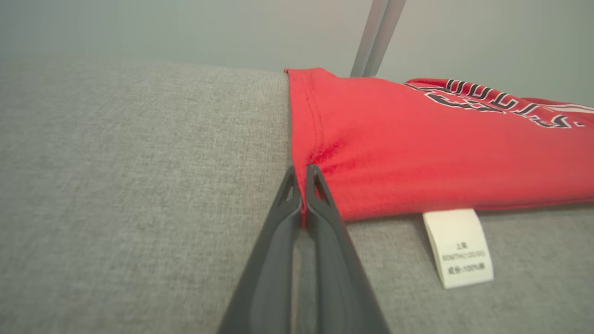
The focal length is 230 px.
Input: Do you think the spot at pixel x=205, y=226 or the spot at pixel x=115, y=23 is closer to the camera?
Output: spot at pixel x=205, y=226
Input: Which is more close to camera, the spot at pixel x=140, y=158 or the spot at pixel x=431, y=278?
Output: spot at pixel x=431, y=278
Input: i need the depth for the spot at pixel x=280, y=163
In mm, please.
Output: 124
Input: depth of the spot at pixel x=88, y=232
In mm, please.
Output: 86
